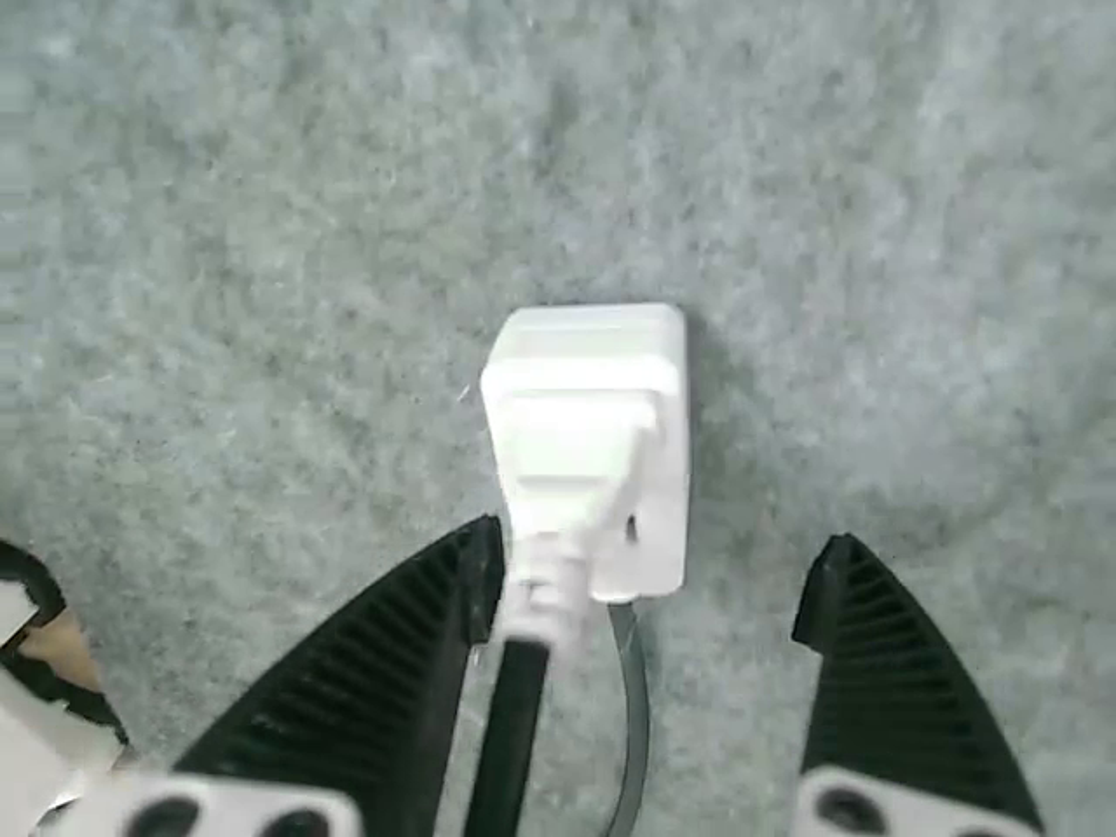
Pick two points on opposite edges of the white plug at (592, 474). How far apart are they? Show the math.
Physical size ~ 2.9 cm
Endpoints: (499, 479), (687, 469)
Size in the image = sqrt((687 - 499)**2 + (479 - 469)**2) = 188 px
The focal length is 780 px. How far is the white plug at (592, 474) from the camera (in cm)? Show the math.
Depth = focal length * physical size / size in the image = 780 * 2.9 / 188 = 12.0 cm
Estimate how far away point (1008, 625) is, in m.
0.148
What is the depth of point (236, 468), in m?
0.165
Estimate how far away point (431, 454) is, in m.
0.154
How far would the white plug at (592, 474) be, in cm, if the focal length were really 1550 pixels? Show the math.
Depth = focal length * physical size / size in the image = 1550 * 2.9 / 188 = 23.9 cm
